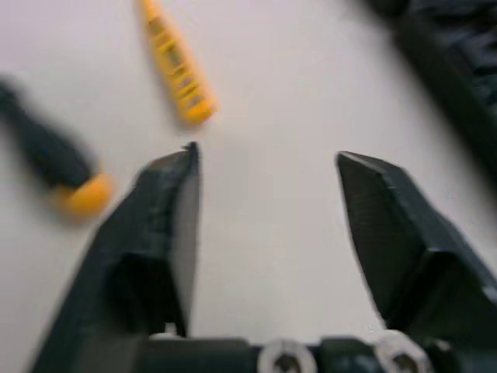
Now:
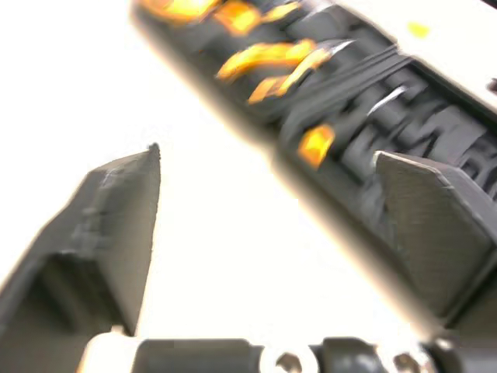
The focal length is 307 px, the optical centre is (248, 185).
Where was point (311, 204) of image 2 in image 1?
[415, 83]
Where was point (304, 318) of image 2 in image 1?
[389, 149]
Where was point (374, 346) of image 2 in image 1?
on the gripper
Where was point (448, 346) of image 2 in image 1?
on the gripper
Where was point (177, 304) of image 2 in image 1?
[292, 109]
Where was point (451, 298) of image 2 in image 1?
on the gripper
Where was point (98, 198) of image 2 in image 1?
on the gripper
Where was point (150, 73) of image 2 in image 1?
out of view
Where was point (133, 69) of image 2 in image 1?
out of view
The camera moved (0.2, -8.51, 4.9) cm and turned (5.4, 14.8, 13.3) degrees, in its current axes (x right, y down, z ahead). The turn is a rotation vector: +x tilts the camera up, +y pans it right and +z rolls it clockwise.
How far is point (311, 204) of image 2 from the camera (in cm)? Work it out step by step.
Same point in image 1: (415, 83)
Lens distortion: small
Corrected for the turn = (415, 83) rotated by (-5.4, -14.8, -13.3) degrees = (300, 99)
Disparity in y = 99 - 204 = -105 px
Pixels from centre = 99 - 185 = -86 px
Depth = (focal length * move down - pixels from centre * move ahead) / disparity = (307 * (-8.51) - (-86) * 4.9) / (-105) = (-2612.57 - (-421.4)) / (-105) = -2191.17 / (-105) = 20.9 cm
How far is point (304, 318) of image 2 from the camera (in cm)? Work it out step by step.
Same point in image 1: (389, 149)
Lens distortion: small
Corrected for the turn = (389, 149) rotated by (-5.4, -14.8, -13.3) degrees = (294, 160)
Disparity in y = 160 - 318 = -158 px
Pixels from centre = 160 - 185 = -25 px
Depth = (focal length * move down - pixels from centre * move ahead) / disparity = (307 * (-8.51) - (-25) * 4.9) / (-158) = (-2612.57 - (-122.5)) / (-158) = -2490.07 / (-158) = 15.8 cm
